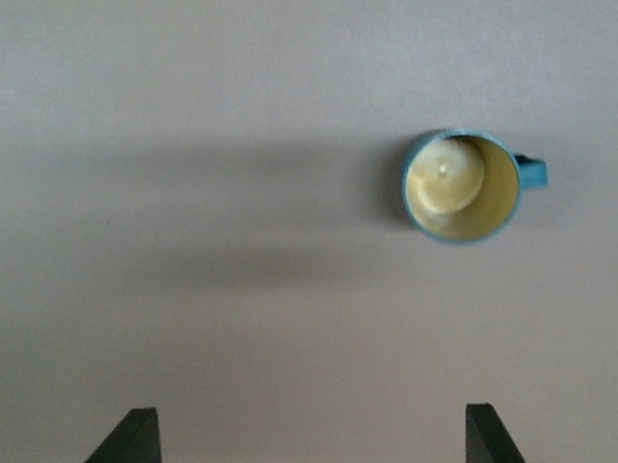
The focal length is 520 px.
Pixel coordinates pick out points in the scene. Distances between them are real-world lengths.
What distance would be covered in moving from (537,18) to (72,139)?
0.41 meters

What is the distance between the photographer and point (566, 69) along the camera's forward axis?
415 millimetres

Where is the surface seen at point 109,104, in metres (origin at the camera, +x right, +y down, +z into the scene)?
(-0.174, -0.112, 0.468)

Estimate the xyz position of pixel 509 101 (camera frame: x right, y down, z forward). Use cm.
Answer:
(17.0, -11.0, 42.6)

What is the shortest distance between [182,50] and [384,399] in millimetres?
368

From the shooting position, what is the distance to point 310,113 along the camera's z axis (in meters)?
0.45

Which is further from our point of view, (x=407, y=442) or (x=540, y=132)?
(x=407, y=442)

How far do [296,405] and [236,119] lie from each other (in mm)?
279

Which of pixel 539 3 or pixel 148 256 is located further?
pixel 148 256

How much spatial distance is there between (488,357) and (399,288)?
4.27 inches

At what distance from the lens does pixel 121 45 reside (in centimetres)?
45.5

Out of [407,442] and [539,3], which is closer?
[539,3]

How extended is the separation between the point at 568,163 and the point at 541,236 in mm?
67

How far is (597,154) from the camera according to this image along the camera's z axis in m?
0.43

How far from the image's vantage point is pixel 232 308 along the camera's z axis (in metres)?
0.50

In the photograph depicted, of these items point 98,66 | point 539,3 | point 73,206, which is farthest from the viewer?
point 73,206

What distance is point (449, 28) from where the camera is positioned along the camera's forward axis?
1.374 feet

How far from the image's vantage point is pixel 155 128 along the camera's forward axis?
1.536 ft

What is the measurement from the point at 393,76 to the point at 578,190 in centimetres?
18.9

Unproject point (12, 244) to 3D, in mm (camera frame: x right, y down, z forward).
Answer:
(-277, 12, 509)

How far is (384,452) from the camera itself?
0.52 meters

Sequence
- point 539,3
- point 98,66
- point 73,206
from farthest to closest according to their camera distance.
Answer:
point 73,206, point 98,66, point 539,3

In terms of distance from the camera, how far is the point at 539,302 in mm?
463
